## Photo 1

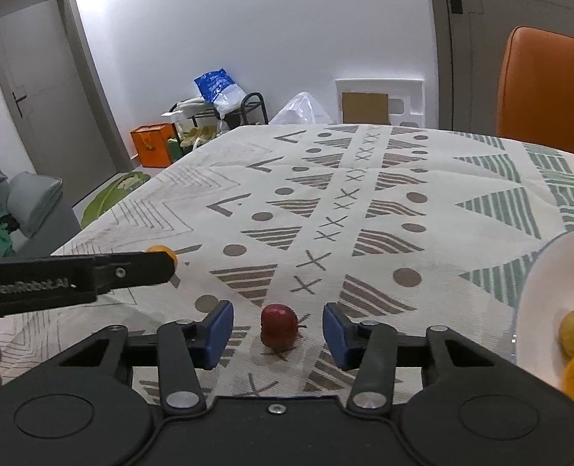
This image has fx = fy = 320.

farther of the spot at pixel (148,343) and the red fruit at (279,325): The red fruit at (279,325).
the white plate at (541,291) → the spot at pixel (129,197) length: 42.4 cm.
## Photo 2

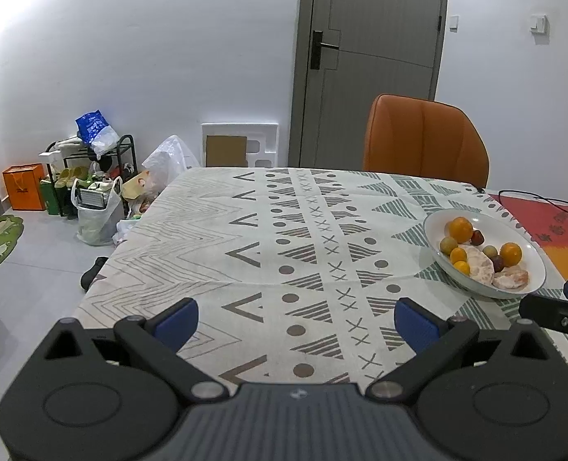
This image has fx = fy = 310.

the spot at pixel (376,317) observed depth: 30.7 cm.
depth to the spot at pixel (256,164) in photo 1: 37.0 cm.
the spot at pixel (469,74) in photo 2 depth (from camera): 124.9 cm.
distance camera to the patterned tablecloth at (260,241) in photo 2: 40.2 cm.
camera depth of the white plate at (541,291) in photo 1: 12.7 cm.
